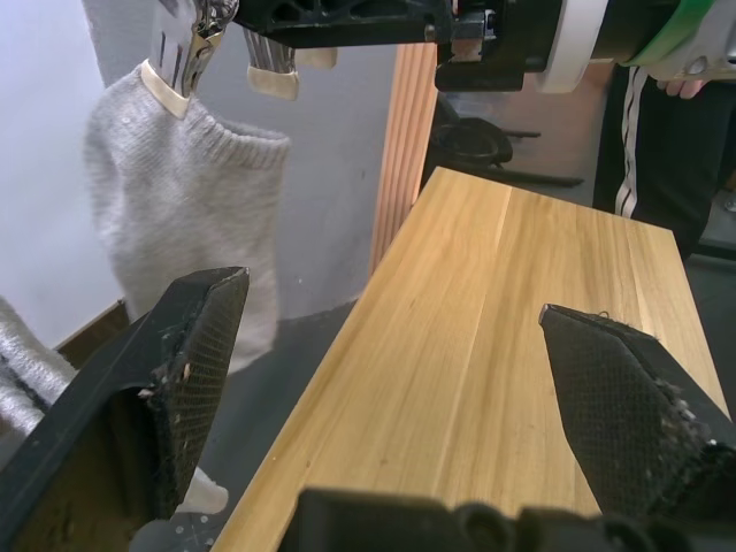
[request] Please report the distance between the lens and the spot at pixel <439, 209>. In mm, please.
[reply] It's roughly 484 mm from the lens.
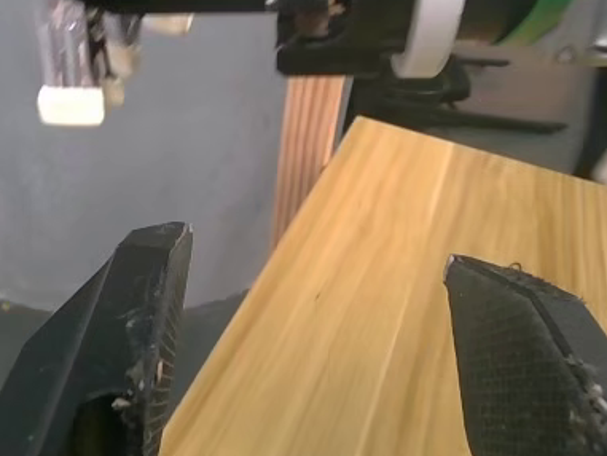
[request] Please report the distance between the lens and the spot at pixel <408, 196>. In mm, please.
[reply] It's roughly 507 mm from the lens.
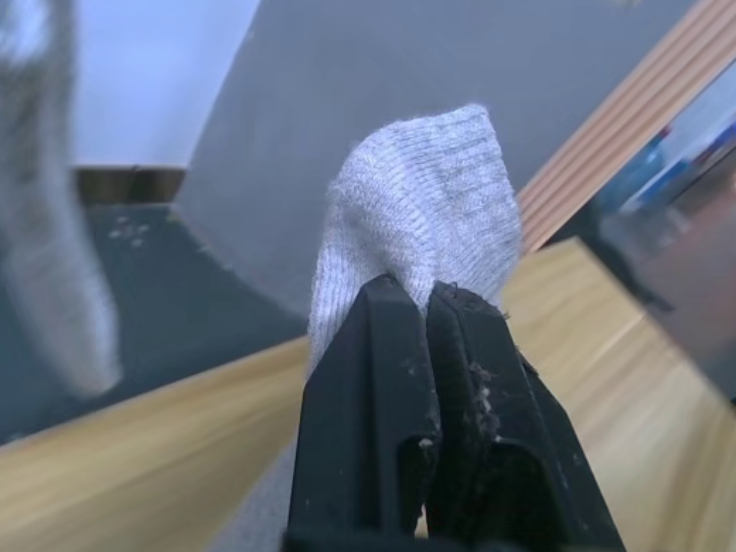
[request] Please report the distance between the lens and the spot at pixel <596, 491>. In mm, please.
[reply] It's roughly 63 mm from the lens.
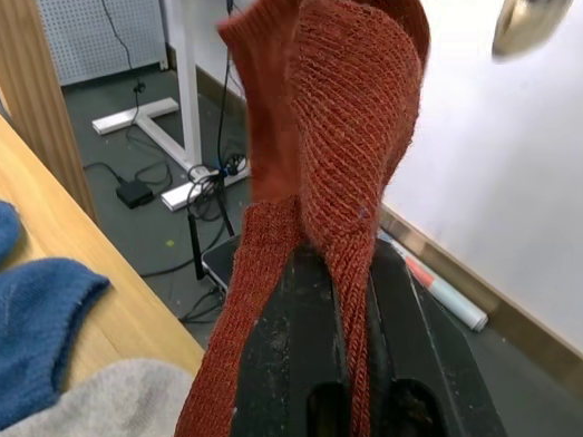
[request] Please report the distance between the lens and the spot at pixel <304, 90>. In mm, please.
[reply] It's roughly 82 mm from the lens.
